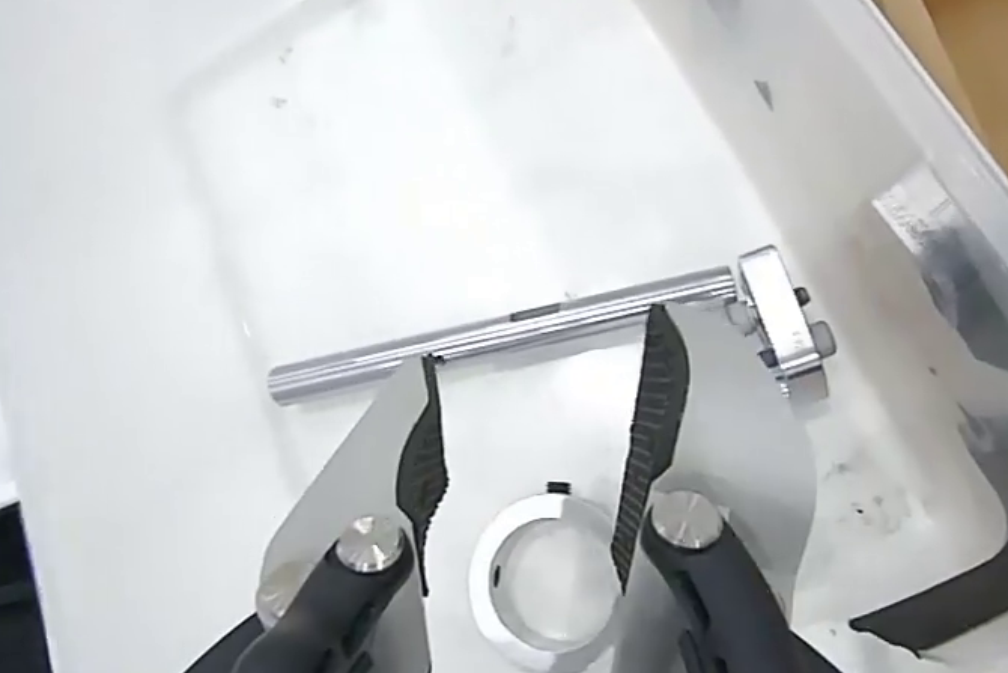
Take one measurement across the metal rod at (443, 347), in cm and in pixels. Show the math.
Physical span: about 16.3 cm
Edge pixels: (268, 388), (736, 281)
Span in pixels = sqrt((736 - 268)^2 + (388 - 281)^2) = 480 px
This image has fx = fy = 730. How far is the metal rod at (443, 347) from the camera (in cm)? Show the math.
Depth = focal length * physical span / span in pixels = 730 * 16.3 / 480 = 24.8 cm
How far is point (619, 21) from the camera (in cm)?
25.0
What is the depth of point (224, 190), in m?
0.285
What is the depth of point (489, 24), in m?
0.264
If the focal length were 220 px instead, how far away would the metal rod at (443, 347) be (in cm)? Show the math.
Depth = focal length * physical span / span in pixels = 220 * 16.3 / 480 = 7.5 cm
